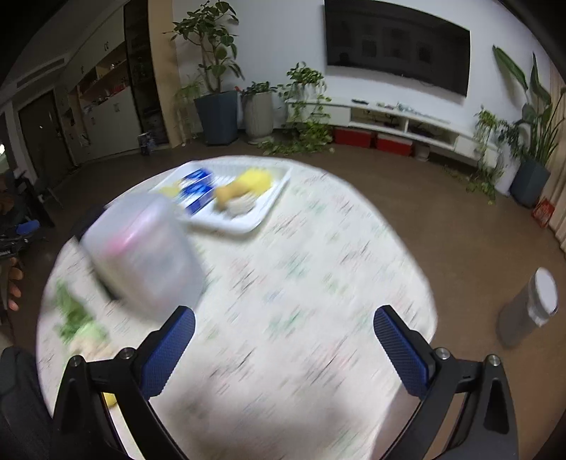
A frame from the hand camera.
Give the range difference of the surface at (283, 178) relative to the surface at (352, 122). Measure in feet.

-3.9 ft

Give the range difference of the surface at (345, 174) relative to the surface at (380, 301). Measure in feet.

3.8 ft

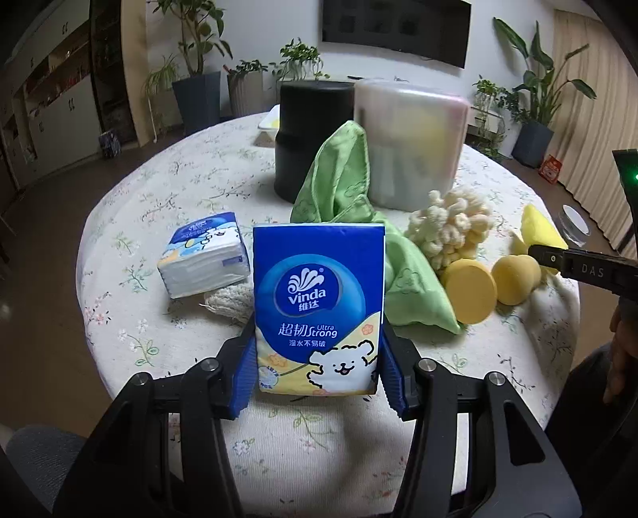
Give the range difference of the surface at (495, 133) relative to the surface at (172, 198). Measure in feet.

4.8 ft

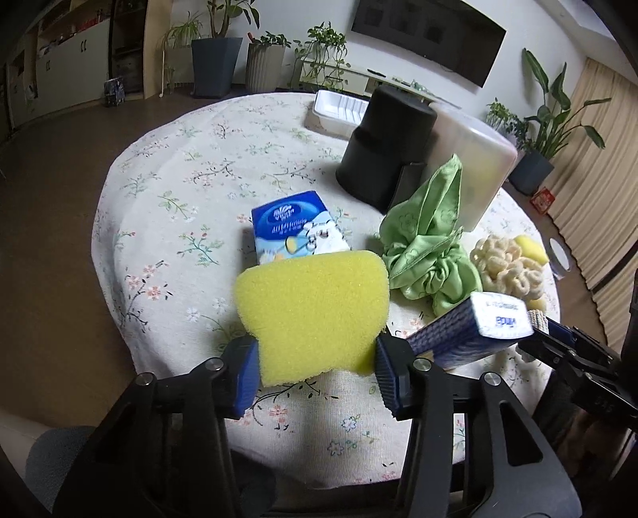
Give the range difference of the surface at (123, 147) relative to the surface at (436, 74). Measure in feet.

-2.0 ft

